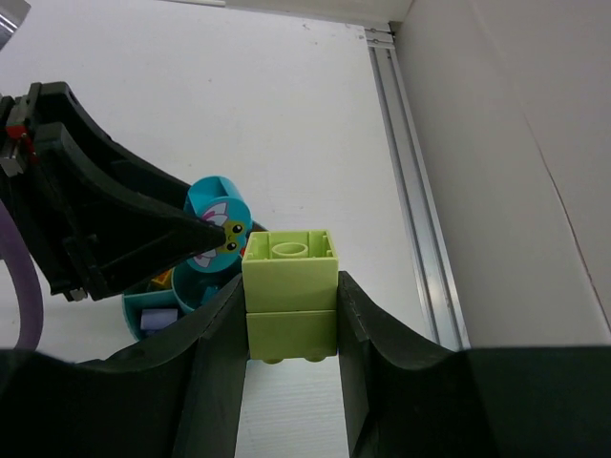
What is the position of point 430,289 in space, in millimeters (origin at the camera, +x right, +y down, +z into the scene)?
(158, 75, 486)

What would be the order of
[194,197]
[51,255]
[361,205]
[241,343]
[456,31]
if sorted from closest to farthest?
[241,343], [51,255], [194,197], [361,205], [456,31]

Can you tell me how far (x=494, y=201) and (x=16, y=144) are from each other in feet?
1.52

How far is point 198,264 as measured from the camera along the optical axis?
0.865 ft

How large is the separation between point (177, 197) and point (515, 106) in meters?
0.40

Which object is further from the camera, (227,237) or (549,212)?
(549,212)

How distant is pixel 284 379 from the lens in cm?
39.4

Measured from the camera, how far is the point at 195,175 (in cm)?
47.6

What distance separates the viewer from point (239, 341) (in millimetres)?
114

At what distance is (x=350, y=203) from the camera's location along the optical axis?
0.50 m

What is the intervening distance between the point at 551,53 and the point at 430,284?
11.45 inches

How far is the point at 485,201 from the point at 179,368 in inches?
18.89

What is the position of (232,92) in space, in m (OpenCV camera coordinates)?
(-0.109, -0.203, 0.545)

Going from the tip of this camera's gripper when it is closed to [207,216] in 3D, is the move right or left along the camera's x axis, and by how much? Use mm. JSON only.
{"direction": "left", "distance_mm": 59}

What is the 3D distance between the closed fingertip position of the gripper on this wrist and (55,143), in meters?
0.12

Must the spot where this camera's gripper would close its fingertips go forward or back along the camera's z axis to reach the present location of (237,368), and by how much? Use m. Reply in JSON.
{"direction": "back", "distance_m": 0.039}

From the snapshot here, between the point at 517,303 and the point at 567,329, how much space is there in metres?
0.06

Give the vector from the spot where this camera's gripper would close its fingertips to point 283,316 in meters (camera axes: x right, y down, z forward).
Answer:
(-0.003, 0.009, -0.021)

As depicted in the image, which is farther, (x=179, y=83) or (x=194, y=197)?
(x=179, y=83)

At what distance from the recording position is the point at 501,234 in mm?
446

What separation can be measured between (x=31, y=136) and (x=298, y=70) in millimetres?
481

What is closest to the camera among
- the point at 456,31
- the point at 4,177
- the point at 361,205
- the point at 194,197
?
the point at 4,177

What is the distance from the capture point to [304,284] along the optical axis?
126mm

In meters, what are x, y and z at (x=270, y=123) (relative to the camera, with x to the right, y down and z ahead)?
(-0.052, -0.153, 0.533)

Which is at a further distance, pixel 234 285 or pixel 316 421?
pixel 316 421

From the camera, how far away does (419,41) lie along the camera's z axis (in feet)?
2.11

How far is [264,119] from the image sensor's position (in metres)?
0.53
